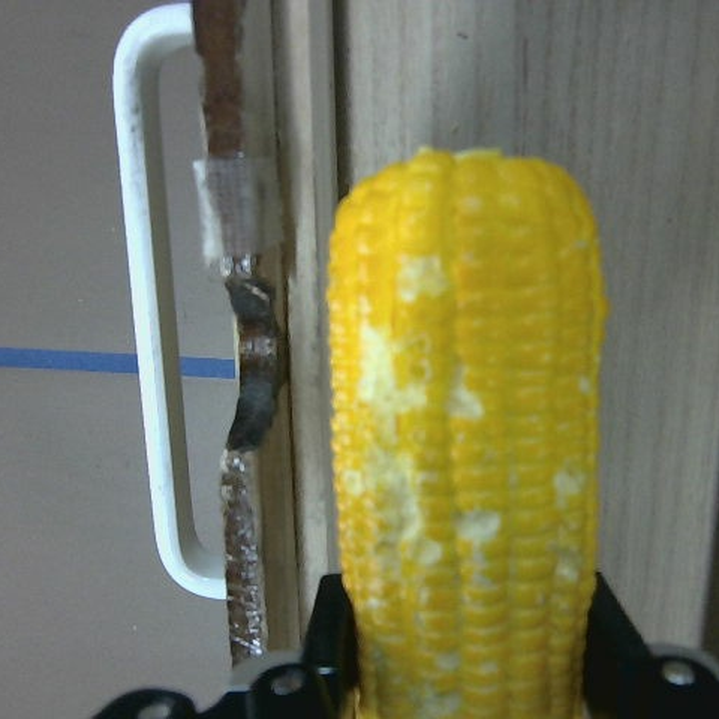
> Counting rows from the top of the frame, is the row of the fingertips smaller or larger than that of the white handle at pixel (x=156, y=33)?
Larger
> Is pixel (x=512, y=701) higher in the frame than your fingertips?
No
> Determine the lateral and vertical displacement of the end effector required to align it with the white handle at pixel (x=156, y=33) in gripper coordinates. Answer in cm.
Left: 7.7 centimeters, then up: 14.0 centimeters
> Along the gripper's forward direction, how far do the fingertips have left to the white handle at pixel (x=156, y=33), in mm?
33 millimeters
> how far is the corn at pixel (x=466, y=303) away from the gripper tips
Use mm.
80 millimeters
